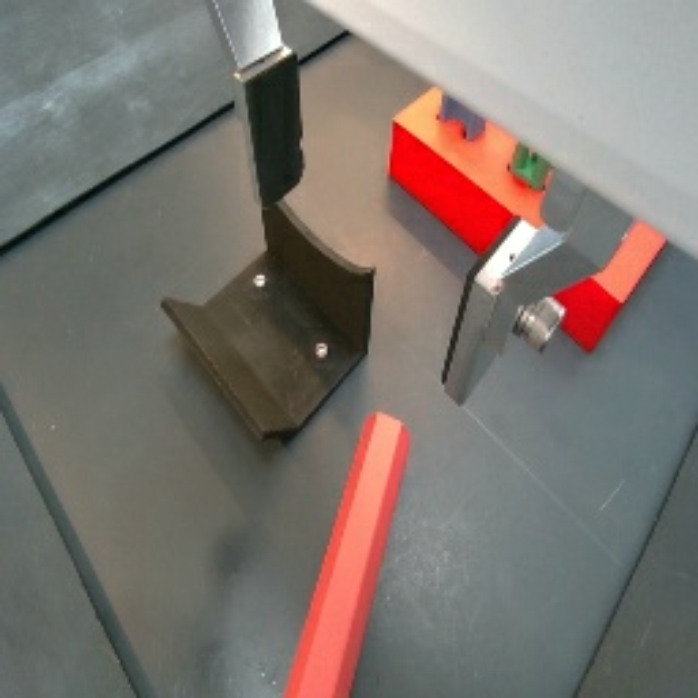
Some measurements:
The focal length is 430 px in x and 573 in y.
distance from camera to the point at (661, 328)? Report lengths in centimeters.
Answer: 35.8 centimeters.
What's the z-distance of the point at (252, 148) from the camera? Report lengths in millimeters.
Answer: 159 millimeters.
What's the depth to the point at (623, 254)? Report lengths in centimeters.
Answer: 32.6 centimeters.
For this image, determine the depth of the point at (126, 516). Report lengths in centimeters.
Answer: 28.5 centimeters.
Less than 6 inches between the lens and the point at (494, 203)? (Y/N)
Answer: N.
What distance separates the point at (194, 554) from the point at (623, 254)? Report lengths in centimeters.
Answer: 35.3 centimeters.
